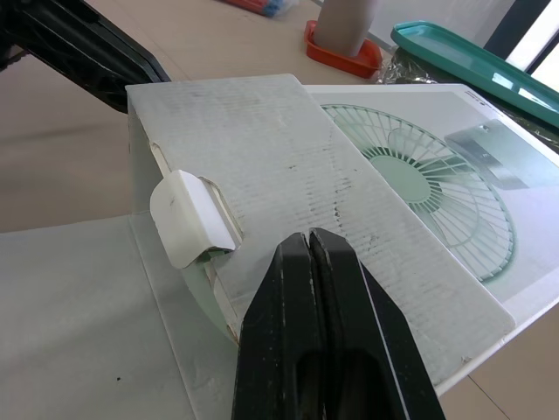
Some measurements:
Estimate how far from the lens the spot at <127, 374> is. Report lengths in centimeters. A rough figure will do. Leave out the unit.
15
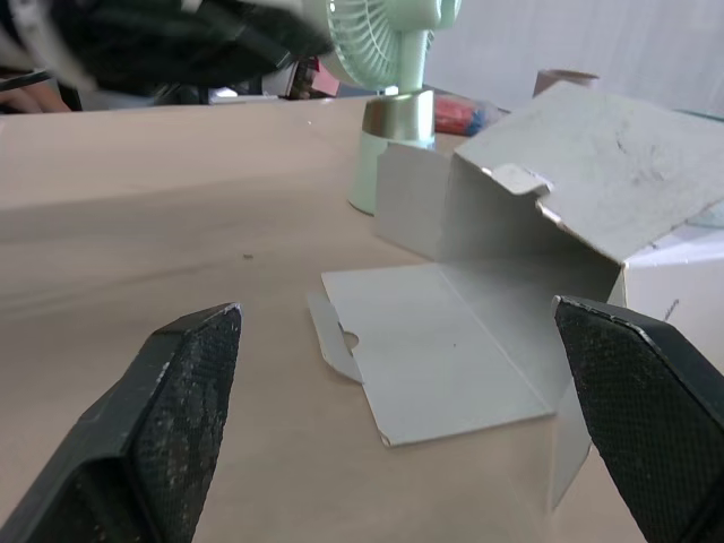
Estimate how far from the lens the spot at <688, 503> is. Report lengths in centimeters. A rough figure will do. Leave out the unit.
6
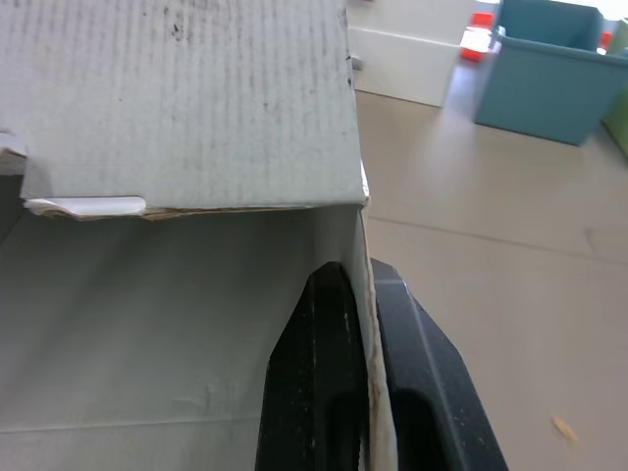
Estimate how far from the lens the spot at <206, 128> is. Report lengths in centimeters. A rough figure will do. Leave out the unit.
6
